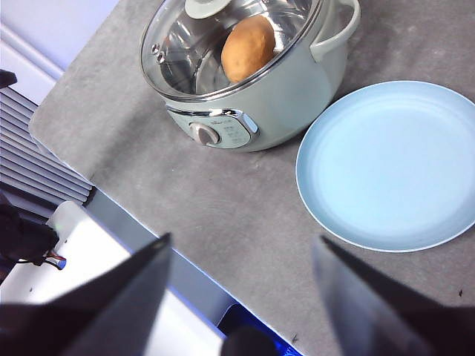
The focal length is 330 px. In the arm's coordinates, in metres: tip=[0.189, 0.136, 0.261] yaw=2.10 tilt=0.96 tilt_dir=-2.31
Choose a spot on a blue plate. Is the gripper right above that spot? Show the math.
Blue plate: at (390, 167)
Where the gripper would land: (338, 321)
Offset right in the image ≈ 0.080 m
Offset up in the image ≈ 0.155 m
Image right, in the arm's axes = (cos(yaw), sin(yaw)) = (cos(2.10), sin(2.10)) = (-0.505, 0.863)
Image up, in the arm's axes = (-sin(yaw), cos(yaw)) = (-0.863, -0.505)
Move = offset right · image right + offset up · image up = 0.080 · (-0.505, 0.863) + 0.155 · (-0.863, -0.505) = (-0.174, -0.009) m
New position = tip + move = (0.189, 0.136) + (-0.174, -0.009) = (0.015, 0.127) m
Length of the move = √((-0.174)² + (-0.009)²) = 0.174 m
Lined up (within 0.02 m)? 0.174 ≥ 0.02, so no
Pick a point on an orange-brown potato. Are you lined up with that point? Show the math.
Orange-brown potato: at (249, 44)
Where the gripper would land: (338, 321)
Offset right in the image ≈ -0.051 m
Offset up in the image ≈ 0.305 m
Image right, in the arm's axes = (cos(yaw), sin(yaw)) = (cos(2.10), sin(2.10)) = (-0.505, 0.863)
Image up, in the arm's axes = (-sin(yaw), cos(yaw)) = (-0.863, -0.505)
Move = offset right · image right + offset up · image up = -0.051 · (-0.505, 0.863) + 0.305 · (-0.863, -0.505) = (-0.237, -0.198) m
New position = tip + move = (0.189, 0.136) + (-0.237, -0.198) = (-0.048, -0.062) m
Length of the move = √((-0.237)² + (-0.198)²) = 0.309 m
Lined up (within 0.02 m)? 0.309 ≥ 0.02, so no
